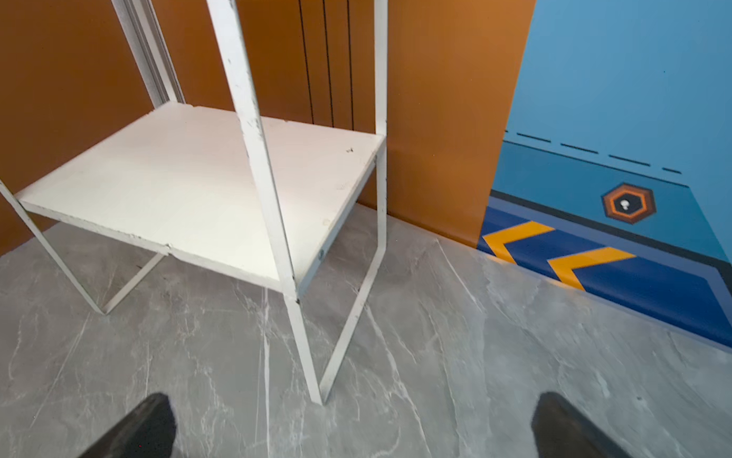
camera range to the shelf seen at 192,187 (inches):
12.5
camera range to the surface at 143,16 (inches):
22.7
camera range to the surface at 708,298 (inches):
15.3
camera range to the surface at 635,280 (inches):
16.5
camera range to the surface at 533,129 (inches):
15.0
